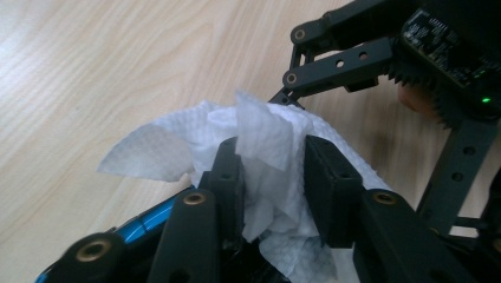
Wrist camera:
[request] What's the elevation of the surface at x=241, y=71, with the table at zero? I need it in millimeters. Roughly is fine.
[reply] 0 millimeters.
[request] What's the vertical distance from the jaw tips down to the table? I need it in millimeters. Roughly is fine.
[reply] 39 millimeters.
